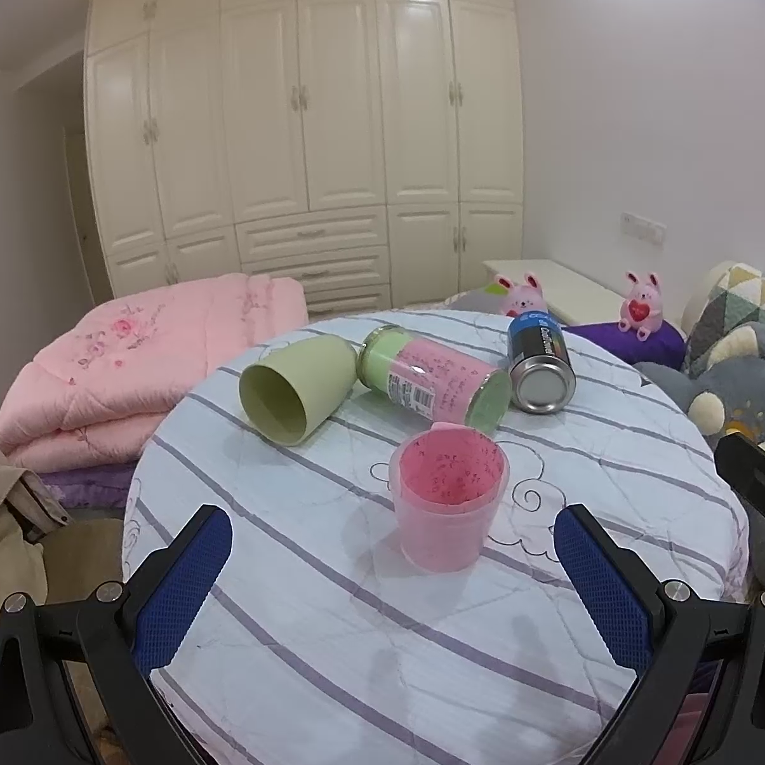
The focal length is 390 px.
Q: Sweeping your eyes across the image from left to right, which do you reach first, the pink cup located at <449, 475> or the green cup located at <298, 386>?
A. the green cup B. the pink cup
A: A. the green cup
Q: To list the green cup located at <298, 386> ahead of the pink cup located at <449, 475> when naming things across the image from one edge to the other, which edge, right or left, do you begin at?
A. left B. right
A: A. left
